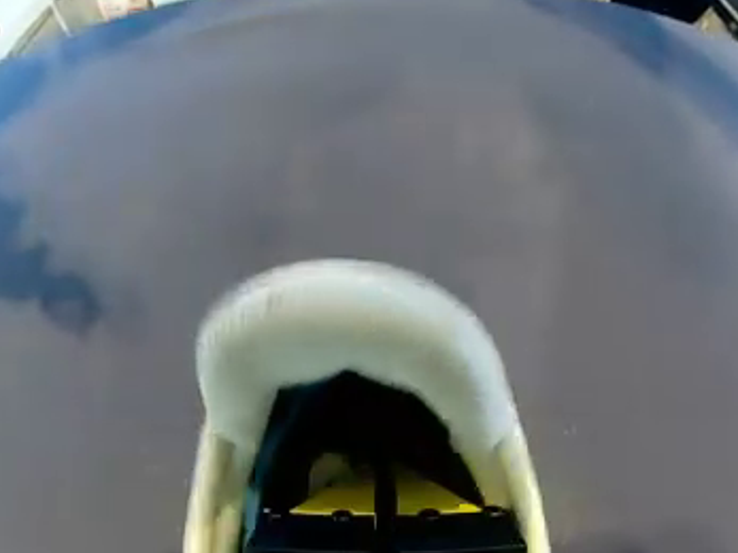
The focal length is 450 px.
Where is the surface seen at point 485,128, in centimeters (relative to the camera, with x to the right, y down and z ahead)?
(6.3, -8.1, 23.0)

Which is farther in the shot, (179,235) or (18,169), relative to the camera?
(18,169)

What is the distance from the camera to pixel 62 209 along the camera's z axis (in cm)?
22.0

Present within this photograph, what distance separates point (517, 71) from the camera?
25.4cm

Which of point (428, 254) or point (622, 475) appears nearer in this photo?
point (622, 475)

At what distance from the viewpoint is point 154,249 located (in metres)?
0.203

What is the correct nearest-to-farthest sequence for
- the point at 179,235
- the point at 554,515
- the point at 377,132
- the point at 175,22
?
the point at 554,515 → the point at 179,235 → the point at 377,132 → the point at 175,22

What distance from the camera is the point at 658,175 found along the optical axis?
0.214 metres

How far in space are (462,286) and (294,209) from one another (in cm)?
8.5

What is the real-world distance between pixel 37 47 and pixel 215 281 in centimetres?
39.8

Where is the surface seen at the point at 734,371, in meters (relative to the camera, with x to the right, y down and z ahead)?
(0.176, 0.044, 0.161)

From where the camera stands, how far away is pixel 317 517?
0.078 m

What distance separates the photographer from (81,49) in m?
0.308

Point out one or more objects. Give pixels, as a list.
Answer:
- white heel collar (349, 303)

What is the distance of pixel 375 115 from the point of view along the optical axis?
0.775 feet

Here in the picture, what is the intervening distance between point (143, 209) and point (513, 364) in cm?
19.6

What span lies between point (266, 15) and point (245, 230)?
200 mm

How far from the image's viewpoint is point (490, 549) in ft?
0.220
